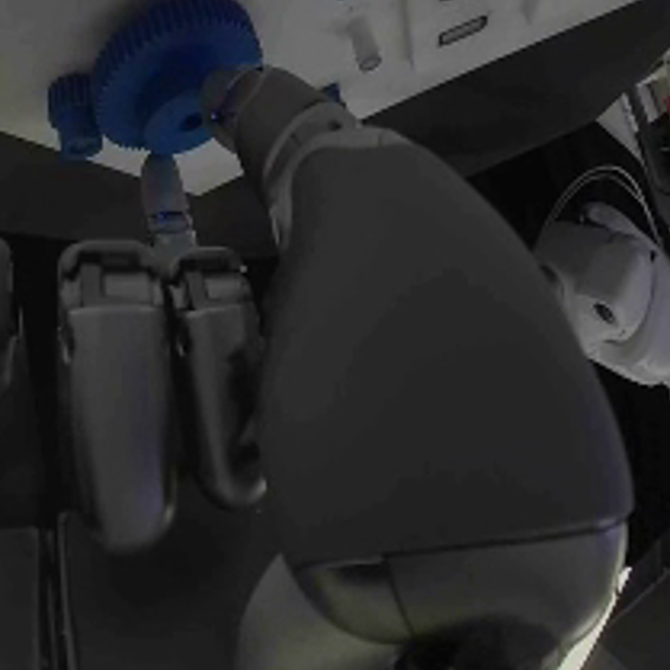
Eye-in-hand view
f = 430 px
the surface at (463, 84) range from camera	26.6 centimeters
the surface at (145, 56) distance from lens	10.8 centimeters
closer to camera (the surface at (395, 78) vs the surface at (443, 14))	the surface at (443, 14)
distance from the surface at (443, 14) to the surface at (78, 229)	28.0 centimeters
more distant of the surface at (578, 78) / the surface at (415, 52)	the surface at (578, 78)
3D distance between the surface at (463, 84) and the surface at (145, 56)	22.7 centimeters
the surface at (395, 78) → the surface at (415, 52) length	4.3 centimeters
